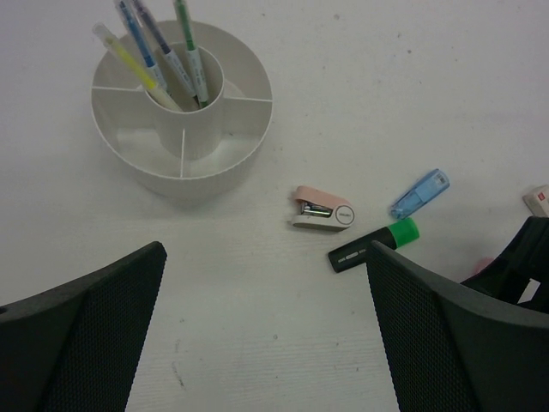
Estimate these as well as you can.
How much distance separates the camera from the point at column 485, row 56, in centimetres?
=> 47.2 cm
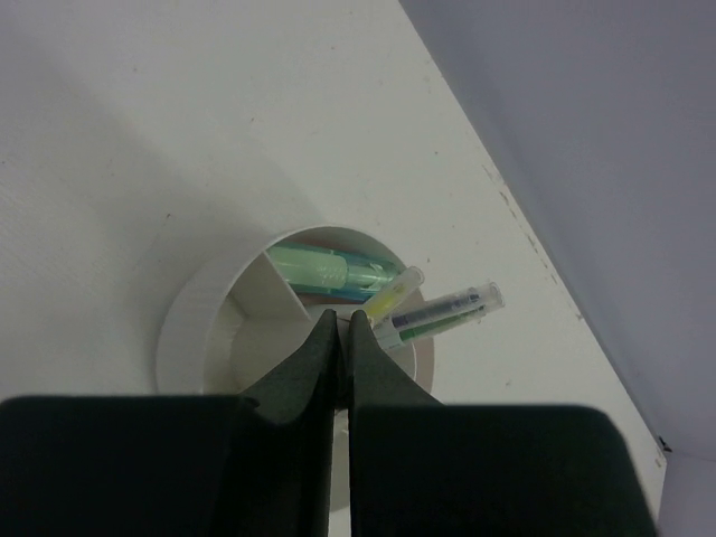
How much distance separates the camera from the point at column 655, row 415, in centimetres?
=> 79.3 cm
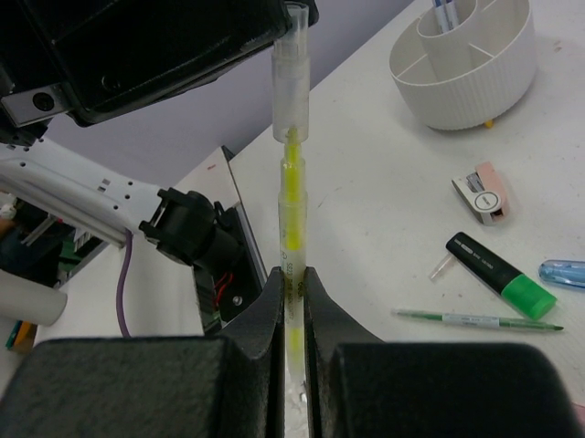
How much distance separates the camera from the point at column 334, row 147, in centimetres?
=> 55.9 cm
